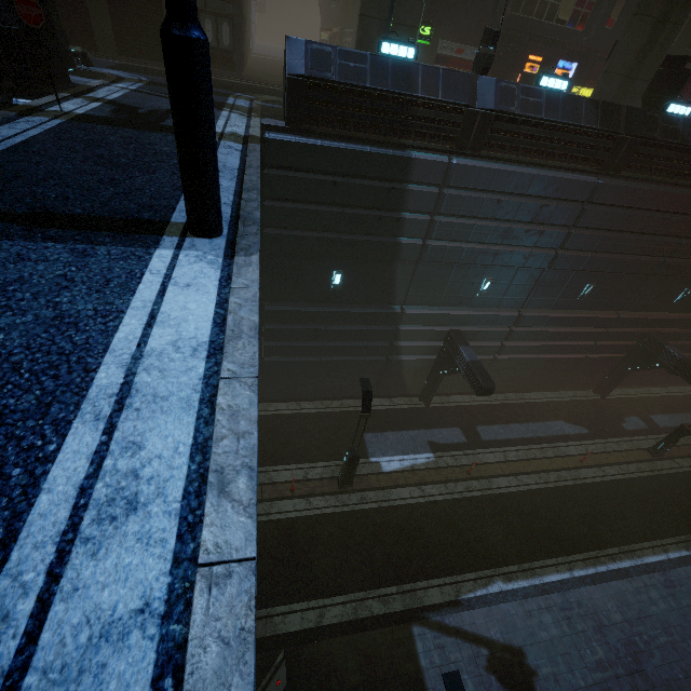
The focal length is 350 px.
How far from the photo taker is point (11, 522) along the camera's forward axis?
5.62 ft

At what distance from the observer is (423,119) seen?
10906 mm

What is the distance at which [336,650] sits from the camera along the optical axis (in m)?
10.8

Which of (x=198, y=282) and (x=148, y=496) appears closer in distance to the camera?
(x=148, y=496)

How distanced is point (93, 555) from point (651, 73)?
2270 centimetres

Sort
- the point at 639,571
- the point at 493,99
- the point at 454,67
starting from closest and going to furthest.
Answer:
the point at 493,99
the point at 639,571
the point at 454,67

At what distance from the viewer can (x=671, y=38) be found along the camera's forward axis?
542 inches

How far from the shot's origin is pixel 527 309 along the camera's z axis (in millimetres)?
16812

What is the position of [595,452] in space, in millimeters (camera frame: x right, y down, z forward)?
(13338, 5733, 18438)

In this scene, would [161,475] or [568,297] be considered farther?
[568,297]

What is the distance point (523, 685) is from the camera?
1085 centimetres

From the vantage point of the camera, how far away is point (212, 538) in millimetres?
1776

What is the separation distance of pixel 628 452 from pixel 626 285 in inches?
360

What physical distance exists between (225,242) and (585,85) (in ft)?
88.3

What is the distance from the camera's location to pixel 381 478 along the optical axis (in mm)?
15352

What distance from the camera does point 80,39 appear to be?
51.9 feet

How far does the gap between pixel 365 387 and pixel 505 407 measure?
1209 cm

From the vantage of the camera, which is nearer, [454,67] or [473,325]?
[473,325]

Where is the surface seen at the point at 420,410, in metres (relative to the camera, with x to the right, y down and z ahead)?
(4.07, 3.54, 18.72)

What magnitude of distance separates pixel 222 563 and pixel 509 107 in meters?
14.0

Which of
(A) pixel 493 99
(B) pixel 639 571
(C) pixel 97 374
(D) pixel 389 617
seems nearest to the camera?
(C) pixel 97 374

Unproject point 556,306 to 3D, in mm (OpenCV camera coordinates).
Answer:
(10252, -1914, 16781)

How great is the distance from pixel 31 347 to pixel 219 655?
2468mm
